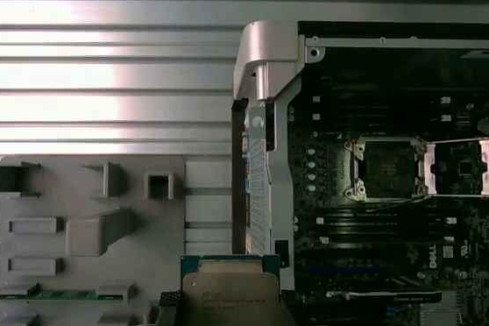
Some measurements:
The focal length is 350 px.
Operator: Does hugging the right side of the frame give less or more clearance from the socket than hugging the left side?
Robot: less
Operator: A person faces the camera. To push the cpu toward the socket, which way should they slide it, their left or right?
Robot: left
